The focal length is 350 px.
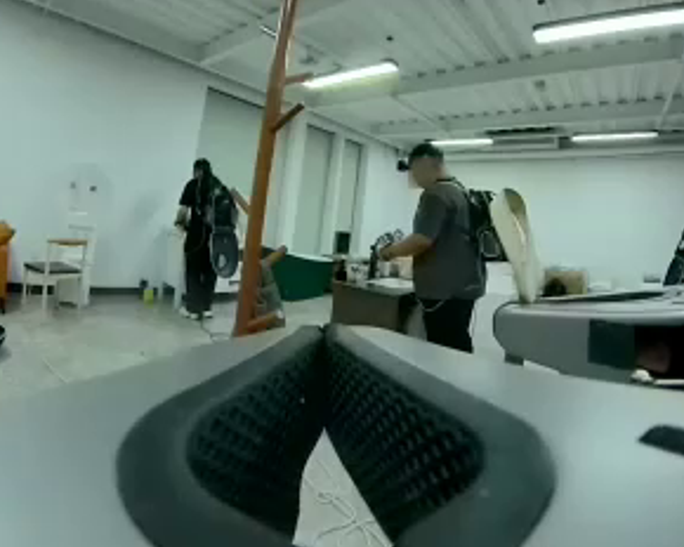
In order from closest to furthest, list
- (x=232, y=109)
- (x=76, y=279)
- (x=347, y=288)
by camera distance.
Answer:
(x=347, y=288), (x=76, y=279), (x=232, y=109)

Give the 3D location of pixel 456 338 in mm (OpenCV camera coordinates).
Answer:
(717, 429, 2308)

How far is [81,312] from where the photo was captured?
3.458 m

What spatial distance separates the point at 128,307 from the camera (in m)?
3.987

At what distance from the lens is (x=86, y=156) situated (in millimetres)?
3505

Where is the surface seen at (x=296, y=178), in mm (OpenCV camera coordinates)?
(-818, -1662, 6126)

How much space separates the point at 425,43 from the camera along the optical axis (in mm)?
3446

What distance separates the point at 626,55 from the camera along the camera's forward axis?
9.361ft

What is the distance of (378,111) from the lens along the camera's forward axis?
19.596 feet

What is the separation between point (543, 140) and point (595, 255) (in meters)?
2.240

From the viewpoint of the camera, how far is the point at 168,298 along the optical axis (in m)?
4.731

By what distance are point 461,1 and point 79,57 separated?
434.4 cm

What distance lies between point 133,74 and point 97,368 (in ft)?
11.512

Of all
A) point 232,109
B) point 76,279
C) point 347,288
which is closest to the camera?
point 347,288

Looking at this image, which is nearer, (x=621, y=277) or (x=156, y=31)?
(x=156, y=31)

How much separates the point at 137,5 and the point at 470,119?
5.592 m

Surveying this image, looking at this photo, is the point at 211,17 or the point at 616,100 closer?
the point at 211,17

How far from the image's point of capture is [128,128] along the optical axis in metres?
3.782

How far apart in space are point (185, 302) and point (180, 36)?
132.40 inches

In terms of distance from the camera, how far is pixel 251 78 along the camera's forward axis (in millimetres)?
4674

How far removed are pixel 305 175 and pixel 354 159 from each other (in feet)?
4.131

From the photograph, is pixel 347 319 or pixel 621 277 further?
pixel 621 277

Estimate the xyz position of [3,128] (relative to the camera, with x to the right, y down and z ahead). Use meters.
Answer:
(-3.677, -1.269, 2.715)
